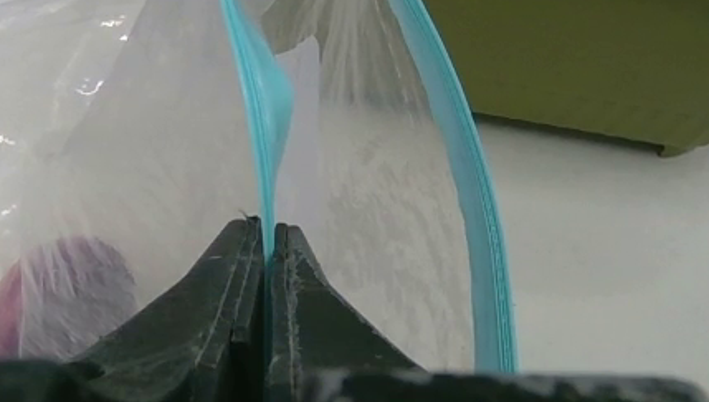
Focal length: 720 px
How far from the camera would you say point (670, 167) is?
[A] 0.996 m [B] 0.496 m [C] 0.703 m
[B]
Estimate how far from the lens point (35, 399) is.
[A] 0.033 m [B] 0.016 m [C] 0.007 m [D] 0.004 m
[A]
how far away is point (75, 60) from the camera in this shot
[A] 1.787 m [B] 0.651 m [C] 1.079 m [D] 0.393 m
[D]
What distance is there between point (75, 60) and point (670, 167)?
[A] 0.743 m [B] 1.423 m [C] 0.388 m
[C]
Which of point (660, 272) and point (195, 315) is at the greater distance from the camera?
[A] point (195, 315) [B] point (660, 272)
[B]
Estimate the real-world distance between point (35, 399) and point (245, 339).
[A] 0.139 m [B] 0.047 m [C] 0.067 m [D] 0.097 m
[C]
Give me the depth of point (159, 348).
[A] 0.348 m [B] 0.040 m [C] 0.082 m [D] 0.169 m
[C]
